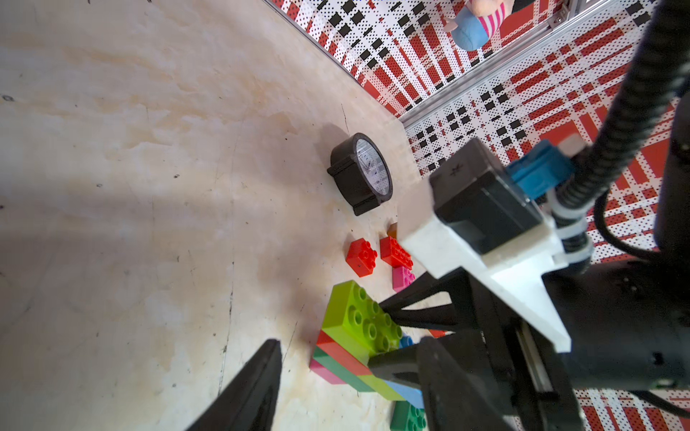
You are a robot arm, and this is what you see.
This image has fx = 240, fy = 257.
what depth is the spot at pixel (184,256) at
The spot at pixel (184,256) sits about 160 millimeters away.
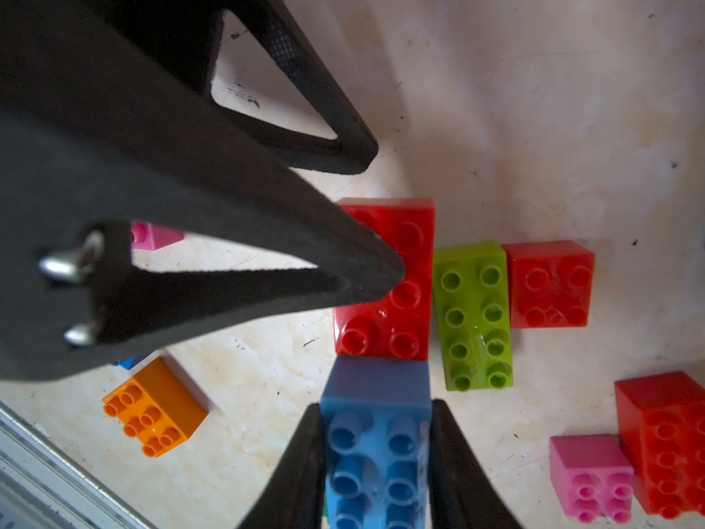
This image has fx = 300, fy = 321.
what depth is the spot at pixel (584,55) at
The spot at pixel (584,55) sits about 101 millimeters away.
